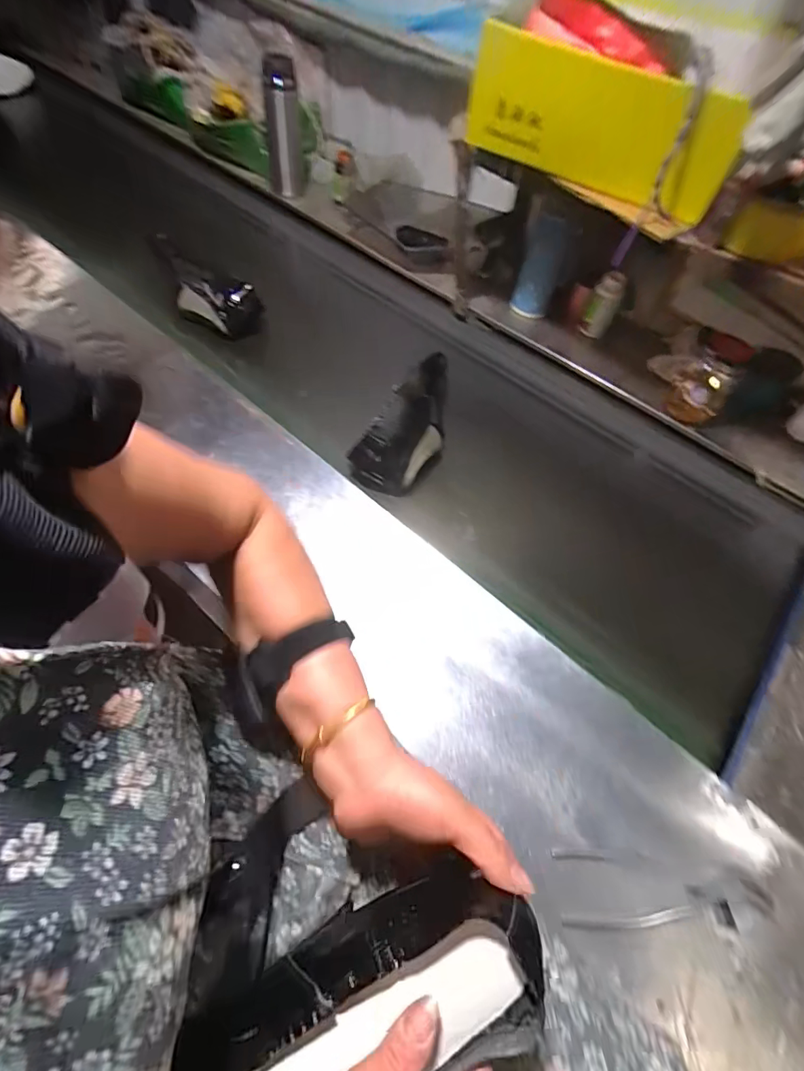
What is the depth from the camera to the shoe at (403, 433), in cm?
70.2
